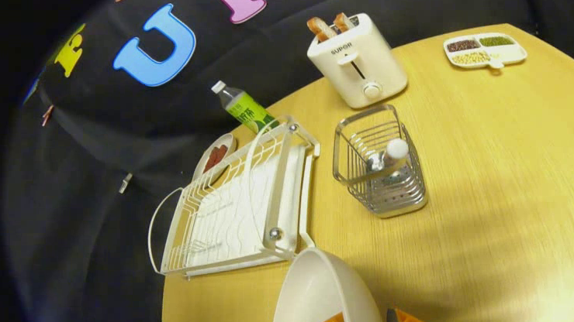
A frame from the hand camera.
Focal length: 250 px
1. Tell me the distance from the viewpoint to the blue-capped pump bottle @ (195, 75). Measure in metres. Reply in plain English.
There isn't a blue-capped pump bottle in this view.
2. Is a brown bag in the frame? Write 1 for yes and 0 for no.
0
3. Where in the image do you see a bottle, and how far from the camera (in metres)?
(245, 108), 0.550 m
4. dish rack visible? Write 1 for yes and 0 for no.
1
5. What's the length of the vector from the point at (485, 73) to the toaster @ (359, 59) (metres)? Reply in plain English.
Just about 0.202 m.
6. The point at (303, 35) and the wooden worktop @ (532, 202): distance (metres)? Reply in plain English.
Approximately 0.689 m.
